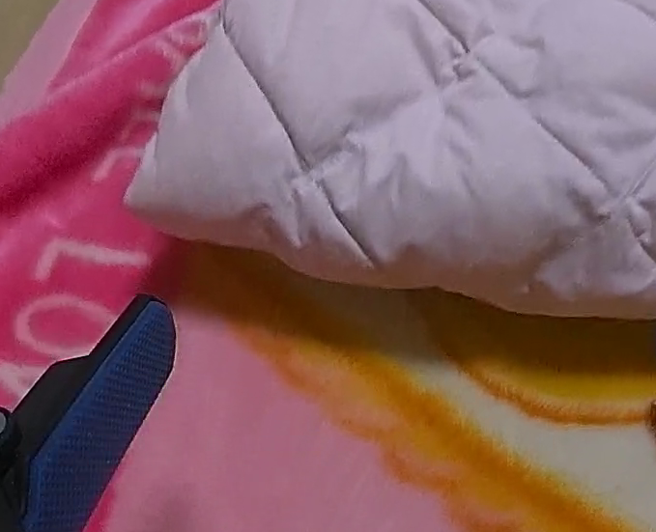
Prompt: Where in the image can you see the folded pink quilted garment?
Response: 608,93

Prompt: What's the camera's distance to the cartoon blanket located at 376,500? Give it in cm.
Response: roughly 20.0 cm

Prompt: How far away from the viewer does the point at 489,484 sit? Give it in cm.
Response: roughly 20.1 cm

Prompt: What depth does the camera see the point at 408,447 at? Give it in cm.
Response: roughly 21.0 cm

